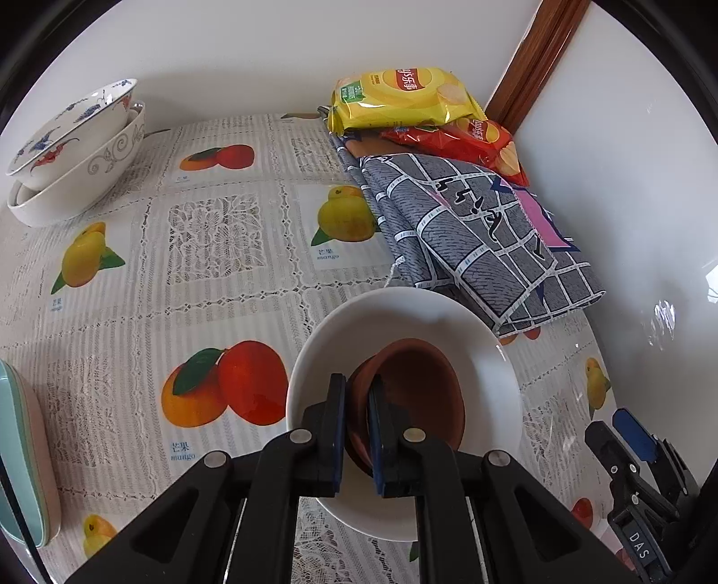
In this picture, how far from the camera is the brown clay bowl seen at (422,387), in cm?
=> Approximately 13.9cm.
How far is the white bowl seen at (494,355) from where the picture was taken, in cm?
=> About 14.1cm from the camera.
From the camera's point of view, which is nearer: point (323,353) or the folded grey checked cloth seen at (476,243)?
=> Should be point (323,353).
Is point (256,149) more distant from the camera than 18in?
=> no
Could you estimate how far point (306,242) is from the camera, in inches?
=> Close to 8.4in.
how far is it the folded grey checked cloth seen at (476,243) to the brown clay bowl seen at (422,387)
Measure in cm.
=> The distance is about 10.4cm.
